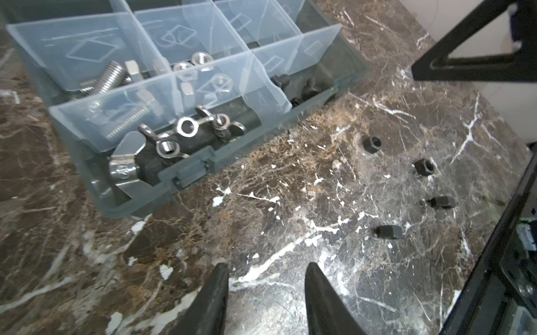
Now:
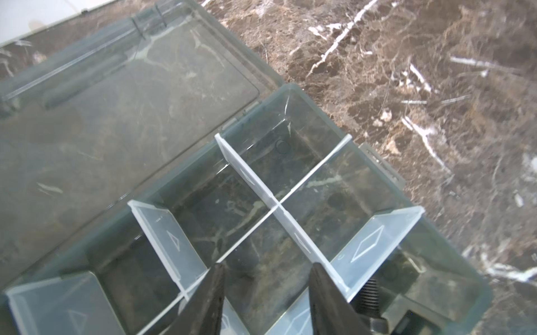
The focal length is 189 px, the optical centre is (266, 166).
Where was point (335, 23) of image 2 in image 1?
out of view
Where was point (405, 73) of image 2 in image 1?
[341, 13]
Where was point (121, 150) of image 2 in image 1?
out of view
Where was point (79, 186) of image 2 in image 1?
out of view
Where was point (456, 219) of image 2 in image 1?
[361, 80]
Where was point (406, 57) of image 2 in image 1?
[342, 7]
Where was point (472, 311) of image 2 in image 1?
[360, 72]
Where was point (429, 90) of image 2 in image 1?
[353, 25]
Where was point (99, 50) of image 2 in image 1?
out of view
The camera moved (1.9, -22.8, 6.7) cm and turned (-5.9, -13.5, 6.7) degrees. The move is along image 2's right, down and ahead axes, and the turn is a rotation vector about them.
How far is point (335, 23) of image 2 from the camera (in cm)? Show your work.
In image 1: out of view, so can't triangulate
Depth by eye ≈ 24.7 cm
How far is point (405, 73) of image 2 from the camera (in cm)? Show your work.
In image 1: (341, 13)
Lens distortion: small, but non-square pixels can throw off triangulation
Depth by eye ≈ 22.7 cm
